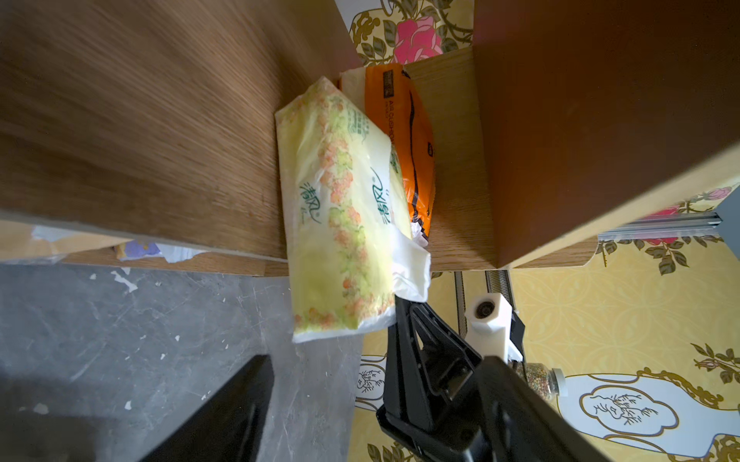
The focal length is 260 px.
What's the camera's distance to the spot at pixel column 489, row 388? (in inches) 3.5 in
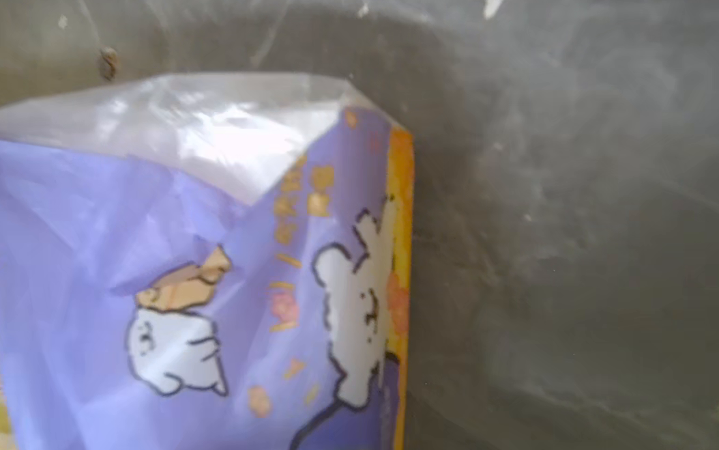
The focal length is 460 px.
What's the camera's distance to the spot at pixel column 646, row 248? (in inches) 4.1 in
